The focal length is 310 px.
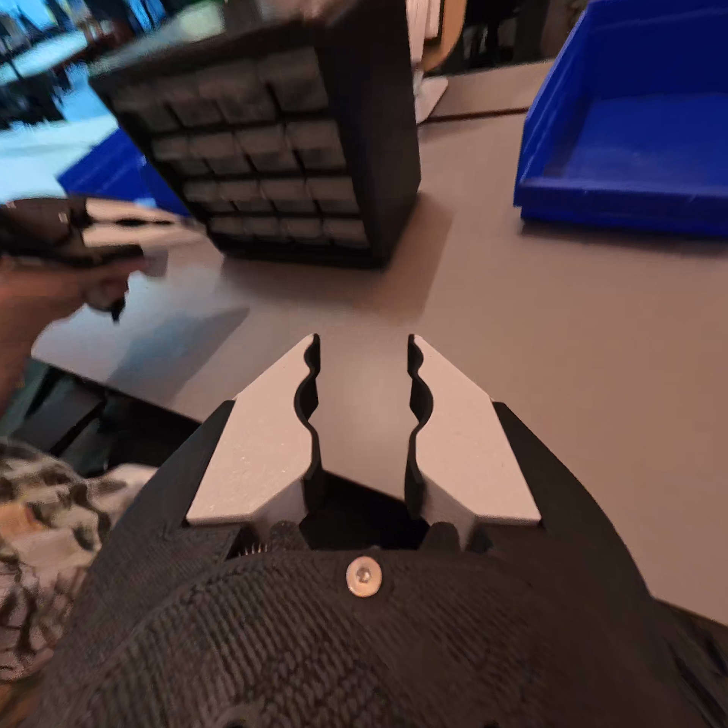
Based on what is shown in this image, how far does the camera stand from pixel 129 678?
4.0 cm

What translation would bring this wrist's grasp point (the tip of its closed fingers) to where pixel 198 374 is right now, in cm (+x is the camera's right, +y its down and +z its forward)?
(-19.1, 2.6, 19.9)

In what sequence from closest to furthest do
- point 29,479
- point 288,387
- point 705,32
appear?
1. point 288,387
2. point 29,479
3. point 705,32

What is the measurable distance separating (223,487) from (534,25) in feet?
7.521

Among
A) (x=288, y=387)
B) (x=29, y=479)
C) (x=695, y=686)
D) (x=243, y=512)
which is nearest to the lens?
(x=243, y=512)

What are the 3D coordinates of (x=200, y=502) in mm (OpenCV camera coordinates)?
(-34, 29, 64)

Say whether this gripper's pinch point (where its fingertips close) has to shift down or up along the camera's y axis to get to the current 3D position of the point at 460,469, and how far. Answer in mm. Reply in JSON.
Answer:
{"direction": "down", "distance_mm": 39}

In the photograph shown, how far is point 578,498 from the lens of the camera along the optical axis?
6.6cm

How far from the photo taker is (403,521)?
0.828 ft

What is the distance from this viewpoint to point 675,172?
331 mm

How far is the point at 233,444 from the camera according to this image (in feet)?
0.255

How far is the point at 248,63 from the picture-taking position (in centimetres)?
22.6

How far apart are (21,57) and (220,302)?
14.164 ft

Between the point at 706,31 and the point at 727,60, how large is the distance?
43 mm

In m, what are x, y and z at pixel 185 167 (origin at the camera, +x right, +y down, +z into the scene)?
(-0.203, -0.224, 0.348)

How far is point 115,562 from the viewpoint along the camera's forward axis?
5.5cm

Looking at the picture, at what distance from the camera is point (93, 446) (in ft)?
1.331

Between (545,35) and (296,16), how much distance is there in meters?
2.444

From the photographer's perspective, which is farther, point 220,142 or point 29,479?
point 220,142

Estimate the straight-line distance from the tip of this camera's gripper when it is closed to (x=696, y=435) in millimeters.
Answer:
247

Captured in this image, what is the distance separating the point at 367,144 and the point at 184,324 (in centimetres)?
31.0

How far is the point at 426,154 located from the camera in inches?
18.62

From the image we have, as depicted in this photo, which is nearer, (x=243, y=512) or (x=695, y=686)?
(x=243, y=512)

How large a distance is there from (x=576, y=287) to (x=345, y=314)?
0.232 meters

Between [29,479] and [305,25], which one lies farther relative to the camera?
[29,479]

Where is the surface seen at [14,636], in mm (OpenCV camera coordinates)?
(-192, 150, 168)

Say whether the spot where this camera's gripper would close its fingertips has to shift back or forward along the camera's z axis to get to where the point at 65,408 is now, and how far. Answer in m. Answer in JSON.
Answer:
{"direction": "forward", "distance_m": 0.259}
